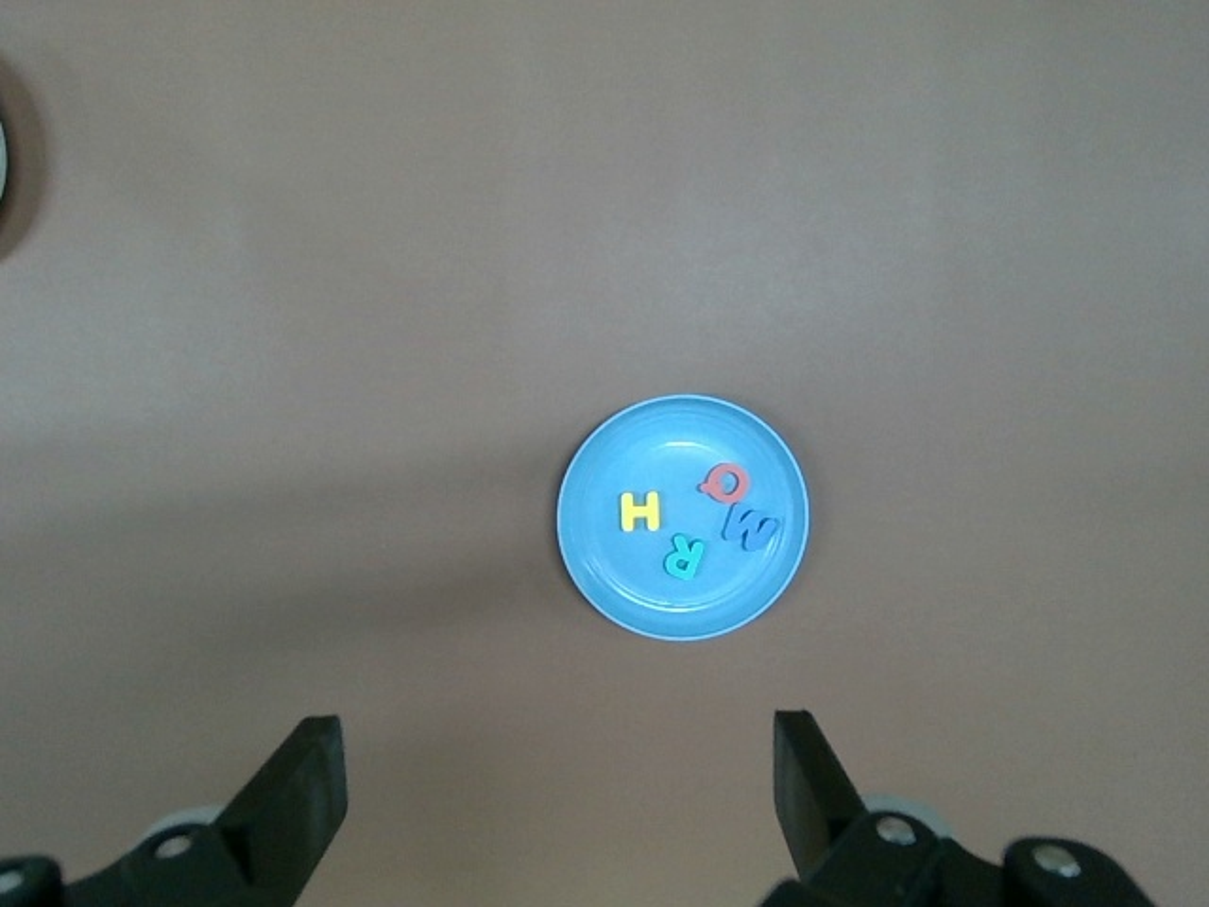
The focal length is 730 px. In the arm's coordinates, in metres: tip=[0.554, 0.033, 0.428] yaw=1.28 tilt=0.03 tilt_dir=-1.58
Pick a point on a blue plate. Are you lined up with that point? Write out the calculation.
Blue plate: pixel (682, 499)
Going straight down, the gripper lands at: (606, 465)
Error right in the picture ~ 0.062 m
Error up in the picture ~ -0.028 m
Picture right, in the arm's axes = (cos(yaw), sin(yaw)) = (cos(1.28), sin(1.28)) = (0.287, 0.958)
Picture up, in the arm's axes = (-sin(yaw), cos(yaw)) = (-0.958, 0.287)
Move = error right * picture right + error up * picture up = 0.062 * (0.287, 0.958) + (-0.028) * (-0.958, 0.287) = (0.045, 0.051) m
Target = tip + move = (0.554, 0.033) + (0.045, 0.051) = (0.599, 0.084) m
Length of the move = sqrt(0.045**2 + 0.051**2) = 0.068 m
Lined up (within 0.02 m)? 0.068 >= 0.02, so no
